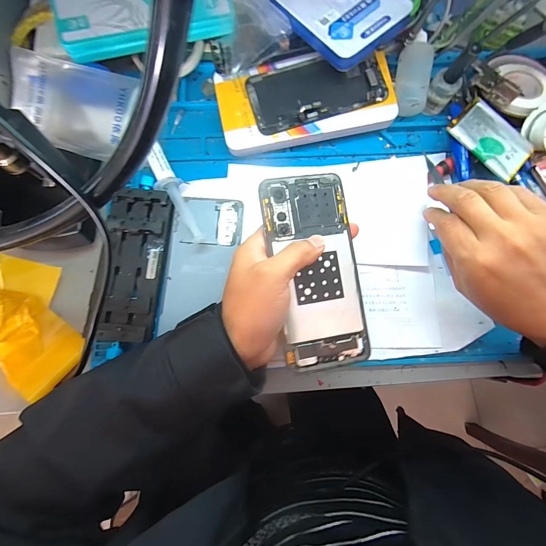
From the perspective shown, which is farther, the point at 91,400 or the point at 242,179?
the point at 242,179

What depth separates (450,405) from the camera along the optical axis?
0.985 metres

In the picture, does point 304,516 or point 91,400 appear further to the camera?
point 304,516

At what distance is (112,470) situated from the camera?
0.208 metres

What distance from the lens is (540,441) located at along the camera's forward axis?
1089mm

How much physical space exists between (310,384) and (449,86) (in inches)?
13.22

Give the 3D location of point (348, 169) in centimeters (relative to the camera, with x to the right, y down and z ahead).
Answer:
(8.2, -11.2, 31.9)

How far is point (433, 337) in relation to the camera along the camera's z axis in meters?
0.289

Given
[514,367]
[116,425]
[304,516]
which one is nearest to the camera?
[116,425]

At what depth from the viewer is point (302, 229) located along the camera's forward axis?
0.812ft

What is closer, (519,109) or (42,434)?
(42,434)

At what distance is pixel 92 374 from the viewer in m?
0.225

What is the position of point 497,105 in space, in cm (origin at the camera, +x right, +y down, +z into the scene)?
(23.6, -17.6, 31.0)

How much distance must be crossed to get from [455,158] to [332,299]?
20.7cm

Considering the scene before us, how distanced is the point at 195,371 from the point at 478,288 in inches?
8.92

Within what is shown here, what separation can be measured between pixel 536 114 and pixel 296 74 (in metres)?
0.253

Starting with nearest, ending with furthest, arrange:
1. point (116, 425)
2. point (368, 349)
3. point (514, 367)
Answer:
1. point (116, 425)
2. point (368, 349)
3. point (514, 367)

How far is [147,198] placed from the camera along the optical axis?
0.991ft

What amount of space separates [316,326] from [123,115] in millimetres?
287

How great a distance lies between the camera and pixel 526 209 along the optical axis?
0.223 meters

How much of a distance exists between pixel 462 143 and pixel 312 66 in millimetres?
177

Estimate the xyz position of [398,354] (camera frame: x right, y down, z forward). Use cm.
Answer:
(12.2, 7.9, 28.7)

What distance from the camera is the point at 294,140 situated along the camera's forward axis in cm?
31.9
